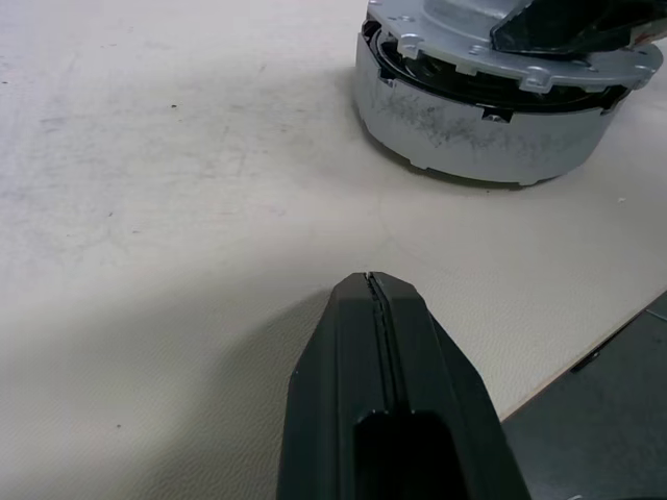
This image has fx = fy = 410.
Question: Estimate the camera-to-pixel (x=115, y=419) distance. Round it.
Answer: 8 cm

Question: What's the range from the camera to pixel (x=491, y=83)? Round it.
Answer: 11 cm

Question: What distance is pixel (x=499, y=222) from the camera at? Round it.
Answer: 13 cm

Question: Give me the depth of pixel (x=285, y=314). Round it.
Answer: 10 cm

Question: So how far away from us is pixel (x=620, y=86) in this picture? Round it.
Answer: 11 cm

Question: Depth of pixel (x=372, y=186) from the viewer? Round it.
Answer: 13 cm

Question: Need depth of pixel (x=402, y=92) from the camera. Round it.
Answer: 12 cm

